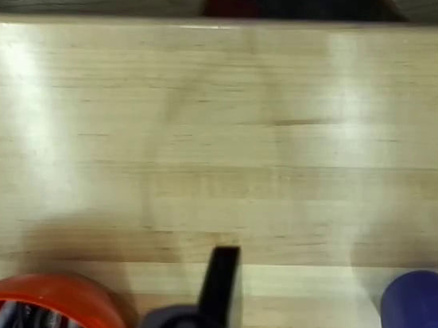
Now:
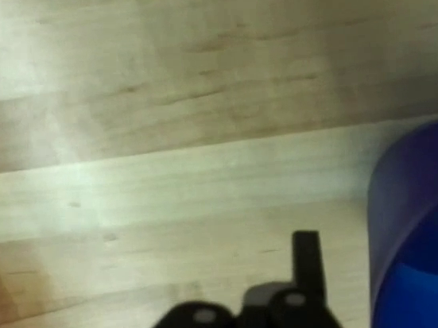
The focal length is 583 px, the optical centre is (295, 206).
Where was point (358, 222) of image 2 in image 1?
[375, 310]
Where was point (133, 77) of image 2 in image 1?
[284, 231]
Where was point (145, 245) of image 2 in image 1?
[270, 306]
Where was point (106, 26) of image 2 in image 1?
[278, 209]
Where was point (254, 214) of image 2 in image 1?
[326, 299]
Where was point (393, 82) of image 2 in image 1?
[402, 251]
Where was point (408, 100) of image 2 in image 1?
[407, 260]
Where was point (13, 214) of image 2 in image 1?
hidden
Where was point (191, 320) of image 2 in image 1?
on the gripper
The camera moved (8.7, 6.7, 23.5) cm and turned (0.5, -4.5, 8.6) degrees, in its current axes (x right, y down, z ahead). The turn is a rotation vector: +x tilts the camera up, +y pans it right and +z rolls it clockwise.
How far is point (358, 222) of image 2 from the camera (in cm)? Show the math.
Same point in image 1: (375, 310)
Lens distortion: small
Corrected for the turn = (375, 310) rotated by (-0.5, 4.5, -8.6) degrees = (438, 300)
Disparity in x = 438 − 358 = 80 px
Pixels from centre = 438 − 295 = 143 px
Depth = (focal length × move right − pixels from centre × move ahead) / disparity = (583 × 8.7 − 143 × 23.5) / 80 = (5072.1 − 3360.5) / 80 = 1711.6 / 80 = 21.4 cm
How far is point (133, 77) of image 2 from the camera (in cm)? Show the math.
Same point in image 1: (284, 231)
Lens distortion: small
Corrected for the turn = (284, 231) rotated by (-0.5, 4.5, -8.6) degrees = (334, 234)
Disparity in x = 334 − 133 = 201 px
Pixels from centre = 334 − 295 = 39 px
Depth = (focal length × move right − pixels from centre × move ahead) / disparity = (583 × 8.7 − 39 × 23.5) / 201 = (5072.1 − 916.5) / 201 = 4155.6 / 201 = 20.7 cm
